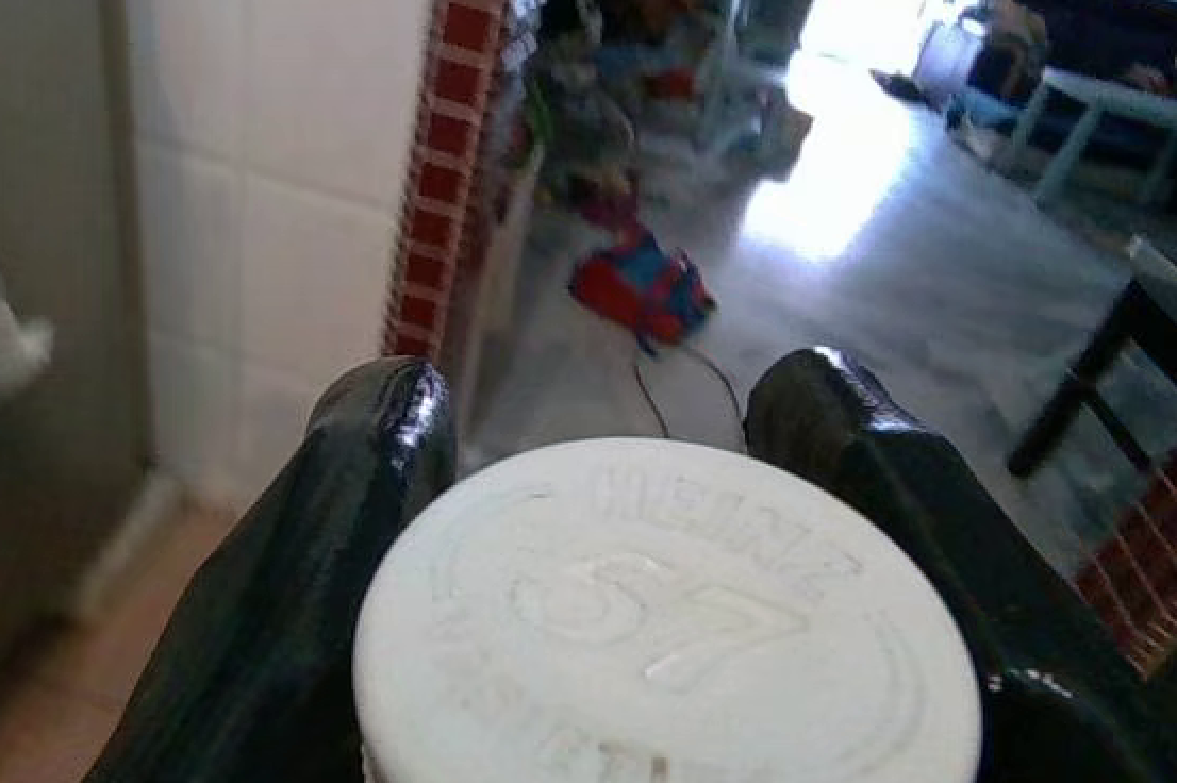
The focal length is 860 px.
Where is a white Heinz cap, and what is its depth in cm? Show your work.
Location: (635, 647)
Edges: (356, 648), (963, 648)
Size in pixels = 963 − 356 = 607 px
Physical size ≈ 4.0 cm
Depth = focal length × physical size ÷ size in pixels = 860 × 4.0 ÷ 607 = 5.7 cm
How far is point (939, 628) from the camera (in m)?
0.058
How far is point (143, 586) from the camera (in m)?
0.951
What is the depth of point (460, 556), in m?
0.061
